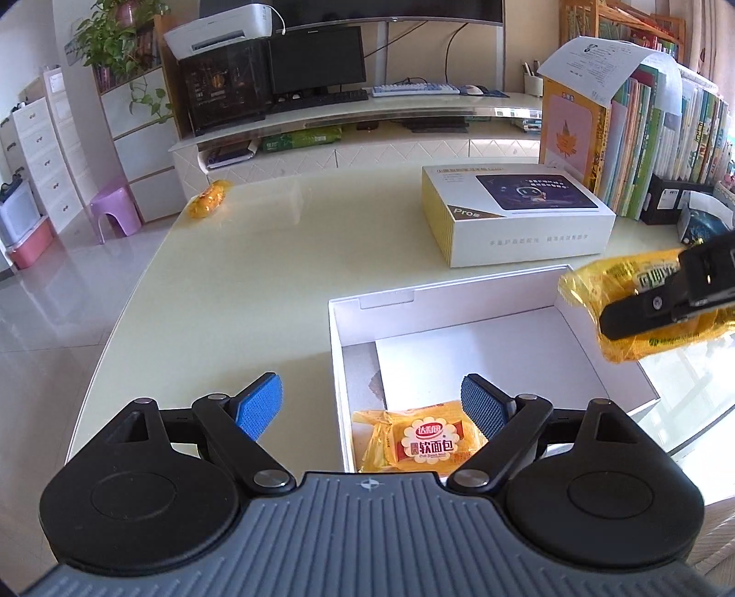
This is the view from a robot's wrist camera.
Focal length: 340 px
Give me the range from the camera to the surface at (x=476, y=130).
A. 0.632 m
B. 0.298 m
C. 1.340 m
C. 1.340 m
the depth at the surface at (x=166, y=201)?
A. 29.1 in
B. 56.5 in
B. 56.5 in
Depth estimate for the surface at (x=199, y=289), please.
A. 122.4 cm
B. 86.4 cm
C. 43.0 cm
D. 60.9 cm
C. 43.0 cm
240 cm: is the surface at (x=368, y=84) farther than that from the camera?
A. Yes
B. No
B. No
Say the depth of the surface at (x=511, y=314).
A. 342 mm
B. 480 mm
A. 342 mm
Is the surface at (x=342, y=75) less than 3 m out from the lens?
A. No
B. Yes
B. Yes
